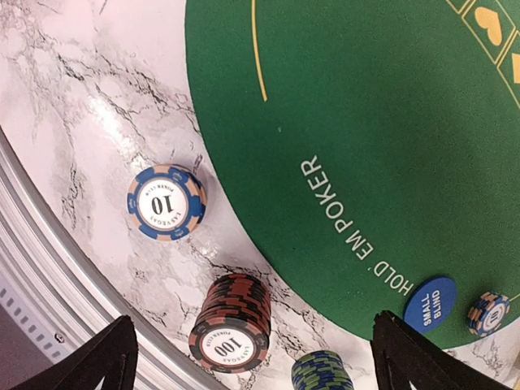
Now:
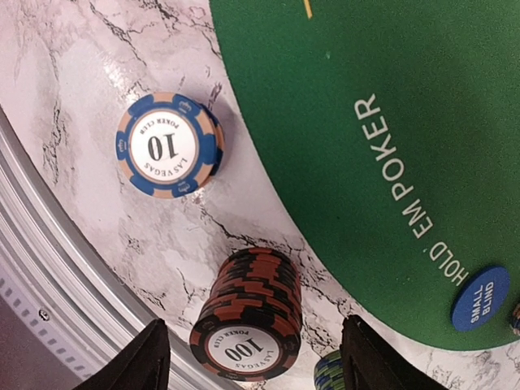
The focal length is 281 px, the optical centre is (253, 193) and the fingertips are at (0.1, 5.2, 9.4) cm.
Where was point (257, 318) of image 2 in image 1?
[235, 322]
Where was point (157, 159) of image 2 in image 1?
[158, 213]
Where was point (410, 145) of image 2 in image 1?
[347, 191]
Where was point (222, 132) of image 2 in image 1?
[204, 192]
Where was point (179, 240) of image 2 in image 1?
[176, 270]
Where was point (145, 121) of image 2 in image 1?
[149, 186]
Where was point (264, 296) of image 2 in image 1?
[240, 307]
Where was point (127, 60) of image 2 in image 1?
[130, 135]
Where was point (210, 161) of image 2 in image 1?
[196, 214]
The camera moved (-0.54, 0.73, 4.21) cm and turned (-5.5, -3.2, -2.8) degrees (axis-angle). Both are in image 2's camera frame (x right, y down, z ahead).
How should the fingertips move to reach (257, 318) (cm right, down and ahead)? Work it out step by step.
In image 1: (235, 322)
Lens distortion: too large to triangulate
Estimated depth ≈ 8.4 cm
Right of the camera ≈ 0.2 cm
Down from the camera ≈ 4.0 cm
Offset = (right, down, depth) − fingertips = (0.2, 4.0, 8.4) − (0.1, 5.2, 9.4) = (0.1, -1.2, -1.0) cm
Between the fingers? maybe
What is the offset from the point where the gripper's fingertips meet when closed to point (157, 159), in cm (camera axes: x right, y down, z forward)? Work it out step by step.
In image 1: (158, 213)
Lens distortion: too large to triangulate
Estimated depth ≈ 9.8 cm
Right of the camera = (x − centre x) × depth ÷ focal length = (157 − 253) × 9.8 ÷ 281 = -3.3 cm
Down from the camera = (y − centre y) × depth ÷ focal length = (159 − 193) × 9.8 ÷ 281 = -1.2 cm
Offset = (right, down, depth) − fingertips = (-3.3, -1.2, 9.8) − (0.1, 5.2, 9.4) = (-3.4, -6.4, 0.4) cm
Between the fingers? no
